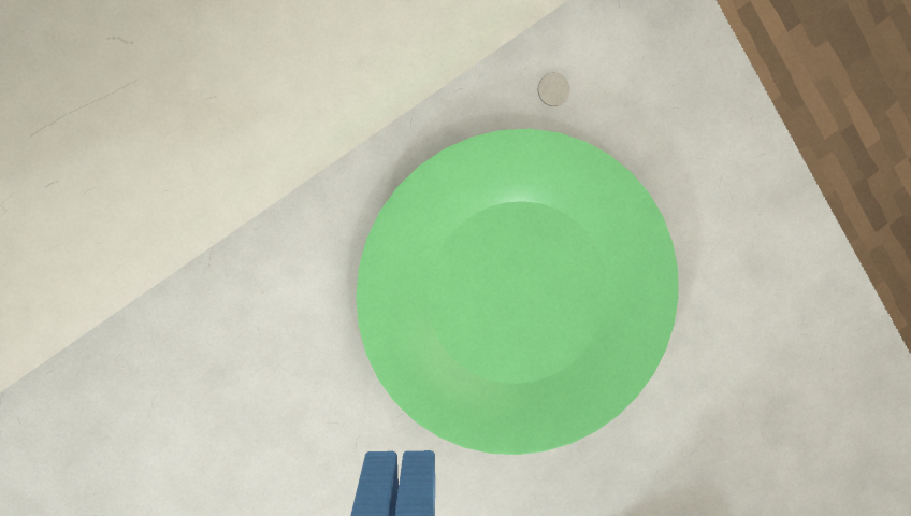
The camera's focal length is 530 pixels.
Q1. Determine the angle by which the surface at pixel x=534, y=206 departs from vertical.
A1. 88 deg

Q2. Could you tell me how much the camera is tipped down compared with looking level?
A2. 81 deg

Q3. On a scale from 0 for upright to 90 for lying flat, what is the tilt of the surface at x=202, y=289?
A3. 90 deg

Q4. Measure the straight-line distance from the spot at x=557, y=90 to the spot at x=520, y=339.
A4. 20 cm

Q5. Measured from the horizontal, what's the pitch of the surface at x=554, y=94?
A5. 0 deg

